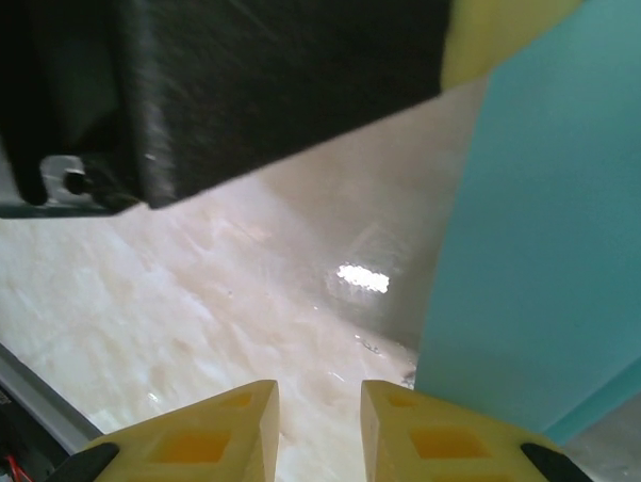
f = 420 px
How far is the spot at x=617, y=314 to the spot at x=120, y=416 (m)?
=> 0.217 m
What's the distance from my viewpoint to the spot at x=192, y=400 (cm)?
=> 16.6 cm
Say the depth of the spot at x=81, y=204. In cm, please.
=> 4.8 cm
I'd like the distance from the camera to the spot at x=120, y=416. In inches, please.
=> 8.2 in
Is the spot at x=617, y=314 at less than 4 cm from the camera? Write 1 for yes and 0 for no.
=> 0
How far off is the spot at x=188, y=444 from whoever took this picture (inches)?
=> 2.8 in
